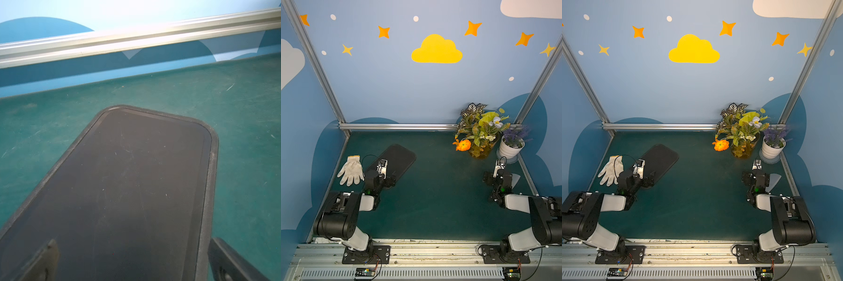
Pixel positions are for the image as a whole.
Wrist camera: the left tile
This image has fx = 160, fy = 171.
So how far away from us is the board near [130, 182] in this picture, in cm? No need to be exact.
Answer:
19cm
